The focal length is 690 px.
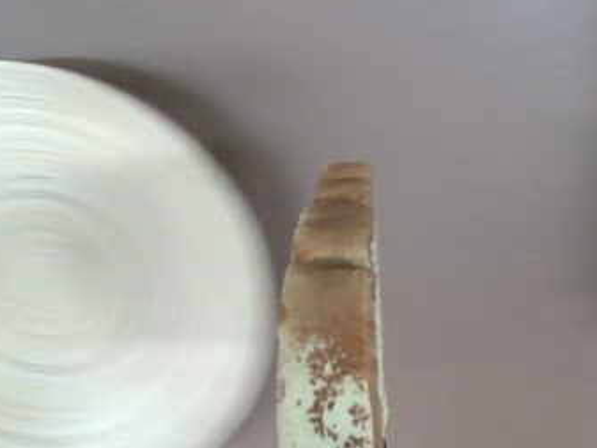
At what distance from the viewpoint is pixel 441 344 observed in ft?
1.616

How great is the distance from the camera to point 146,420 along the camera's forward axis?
0.495 meters

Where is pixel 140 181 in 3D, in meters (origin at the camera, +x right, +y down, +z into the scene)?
(-0.097, -0.027, 0.445)

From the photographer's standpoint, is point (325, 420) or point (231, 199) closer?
point (325, 420)

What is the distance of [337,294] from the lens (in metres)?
0.117

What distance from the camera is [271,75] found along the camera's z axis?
44.3 cm

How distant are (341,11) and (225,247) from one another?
16.5 centimetres

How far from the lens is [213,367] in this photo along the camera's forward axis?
474 mm

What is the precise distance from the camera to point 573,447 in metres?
0.512

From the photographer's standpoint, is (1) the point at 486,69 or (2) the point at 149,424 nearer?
(1) the point at 486,69

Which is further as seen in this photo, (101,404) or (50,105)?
(101,404)

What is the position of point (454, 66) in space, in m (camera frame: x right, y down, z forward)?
(0.100, -0.101, 0.431)

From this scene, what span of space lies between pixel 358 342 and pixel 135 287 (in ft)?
1.269

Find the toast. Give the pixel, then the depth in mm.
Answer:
(332, 363), 110 mm

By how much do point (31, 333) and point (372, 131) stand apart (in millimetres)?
271

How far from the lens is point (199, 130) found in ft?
1.508

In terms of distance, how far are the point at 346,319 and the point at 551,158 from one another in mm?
373

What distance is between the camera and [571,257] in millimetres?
464
